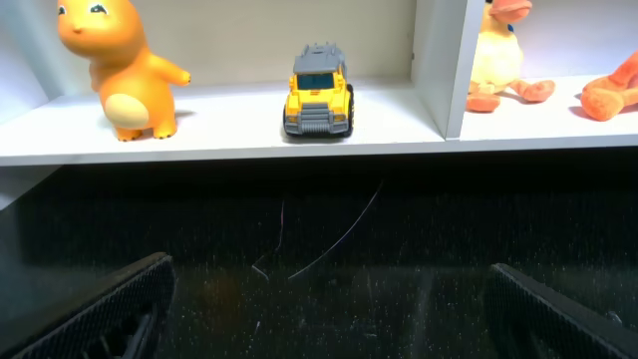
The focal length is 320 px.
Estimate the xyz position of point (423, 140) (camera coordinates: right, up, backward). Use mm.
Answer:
(97, 35, -280)

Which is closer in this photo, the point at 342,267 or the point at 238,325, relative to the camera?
the point at 238,325

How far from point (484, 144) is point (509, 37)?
12.7cm

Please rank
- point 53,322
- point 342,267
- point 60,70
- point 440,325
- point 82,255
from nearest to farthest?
point 53,322, point 440,325, point 342,267, point 82,255, point 60,70

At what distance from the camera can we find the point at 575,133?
270mm

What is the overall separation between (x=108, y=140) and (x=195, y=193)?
0.373 ft

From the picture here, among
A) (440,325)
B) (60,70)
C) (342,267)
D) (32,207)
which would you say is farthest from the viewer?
(60,70)

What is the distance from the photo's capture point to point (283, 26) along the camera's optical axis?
0.42m

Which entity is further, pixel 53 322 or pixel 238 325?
pixel 238 325

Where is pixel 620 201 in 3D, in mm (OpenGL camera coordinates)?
(323, -23, -336)

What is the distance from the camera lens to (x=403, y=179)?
402mm

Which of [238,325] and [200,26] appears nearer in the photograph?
[238,325]

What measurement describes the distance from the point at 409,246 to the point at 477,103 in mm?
154

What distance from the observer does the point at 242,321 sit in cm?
25.5

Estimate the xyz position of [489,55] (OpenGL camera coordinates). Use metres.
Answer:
(0.176, 0.123, -0.316)

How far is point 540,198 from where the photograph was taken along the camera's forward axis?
13.80 inches

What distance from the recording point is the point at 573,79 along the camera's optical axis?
38.2 cm

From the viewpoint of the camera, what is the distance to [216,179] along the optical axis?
433 mm

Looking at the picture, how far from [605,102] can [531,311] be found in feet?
0.98

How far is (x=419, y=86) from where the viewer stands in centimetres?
37.2

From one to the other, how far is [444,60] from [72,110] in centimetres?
46.8

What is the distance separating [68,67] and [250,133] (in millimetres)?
356

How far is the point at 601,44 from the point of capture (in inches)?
15.07
